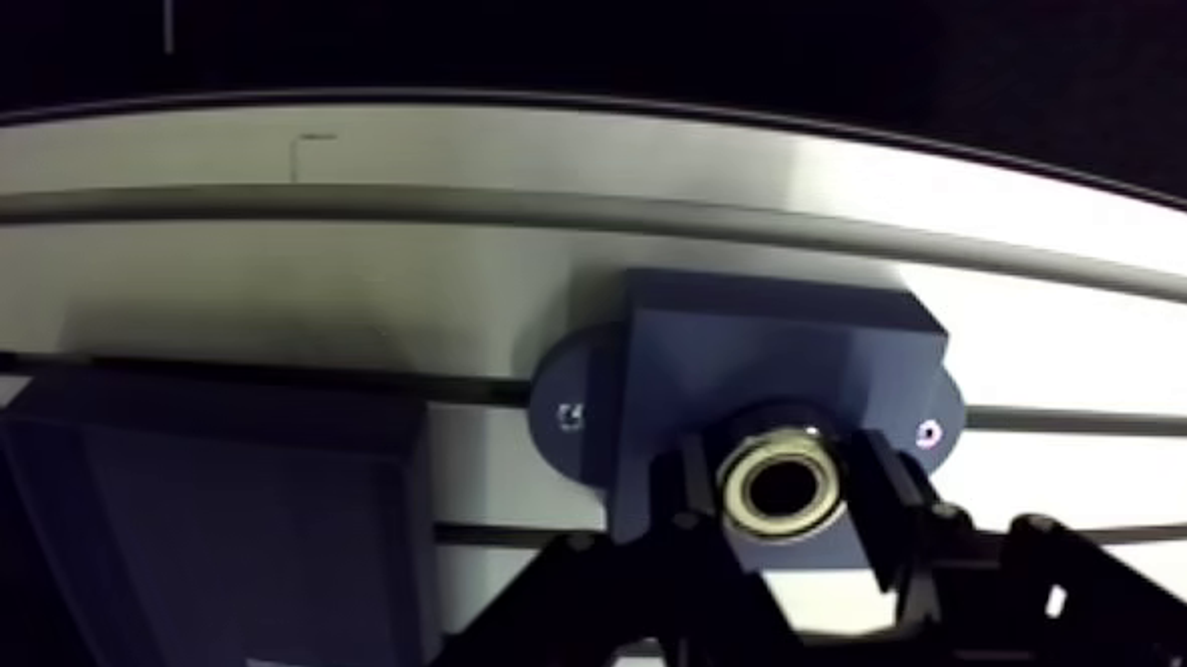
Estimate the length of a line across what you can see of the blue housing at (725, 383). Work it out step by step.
True span ≈ 10.4 cm
Endpoints: (530, 428), (945, 333)
Span in the image = sqrt((945 - 530)^2 + (428 - 333)^2) = 426 px
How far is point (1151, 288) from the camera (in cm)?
20.1
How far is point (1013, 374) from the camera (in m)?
0.208
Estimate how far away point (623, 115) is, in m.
0.165
